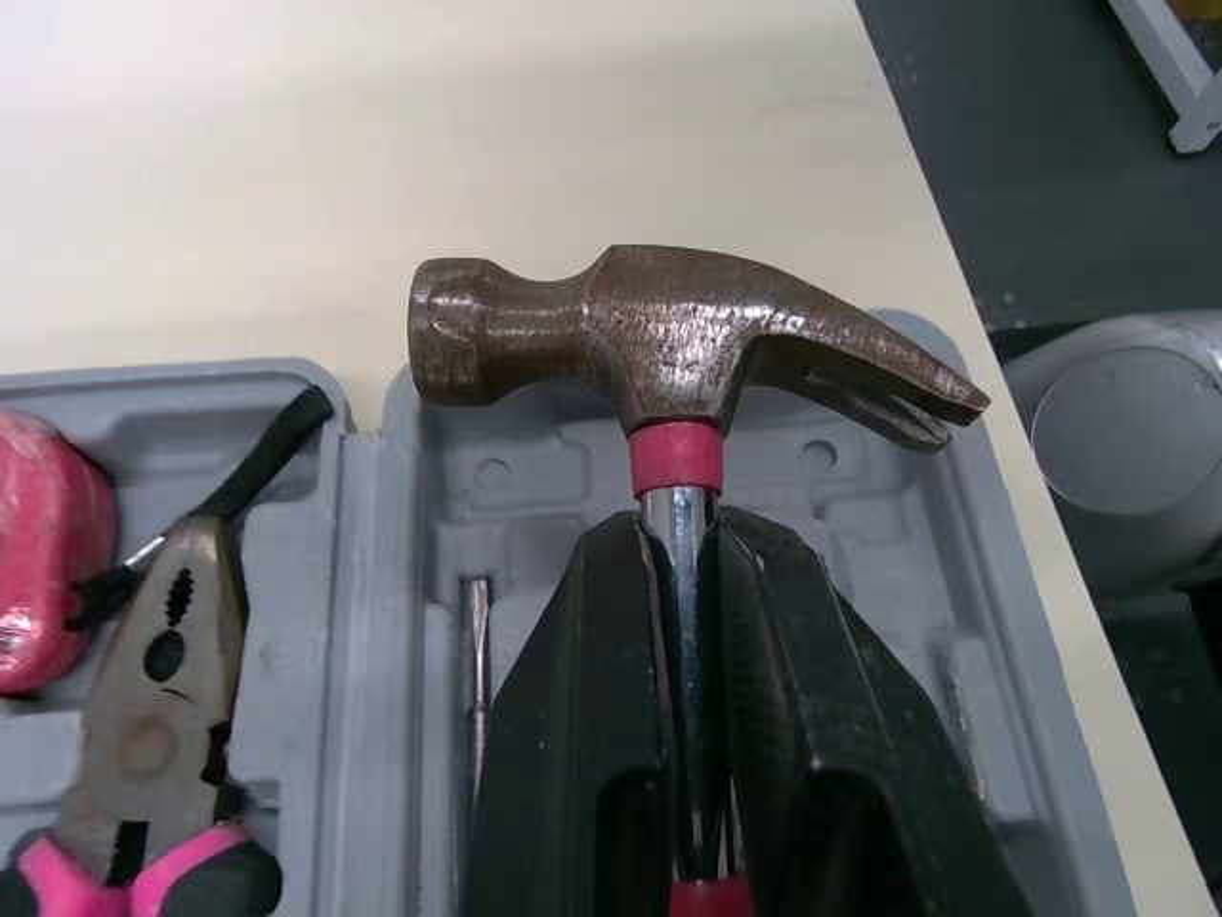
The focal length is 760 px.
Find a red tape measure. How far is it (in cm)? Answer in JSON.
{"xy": [39, 545], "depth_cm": 14.3}
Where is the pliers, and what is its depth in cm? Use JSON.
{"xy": [163, 705], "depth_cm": 13.5}
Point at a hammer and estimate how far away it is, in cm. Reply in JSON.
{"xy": [686, 335], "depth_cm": 9.9}
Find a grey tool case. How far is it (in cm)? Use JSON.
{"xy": [516, 476], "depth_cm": 15.7}
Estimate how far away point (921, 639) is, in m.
0.140
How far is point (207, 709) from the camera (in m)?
0.134
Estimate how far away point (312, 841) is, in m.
0.122
